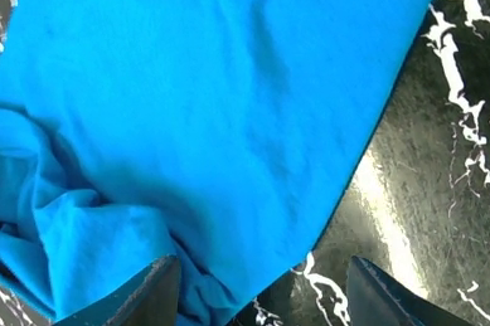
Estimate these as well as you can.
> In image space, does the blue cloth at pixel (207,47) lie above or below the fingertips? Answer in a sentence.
In the image, the blue cloth at pixel (207,47) is above the fingertips.
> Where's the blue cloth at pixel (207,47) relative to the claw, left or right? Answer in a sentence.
For alignment with the blue cloth at pixel (207,47), the direction of travel is left.
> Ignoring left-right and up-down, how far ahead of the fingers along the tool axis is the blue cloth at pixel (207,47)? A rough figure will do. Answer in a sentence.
Along the tool axis, the blue cloth at pixel (207,47) sits beyond the tool tip by 0.15 metres.
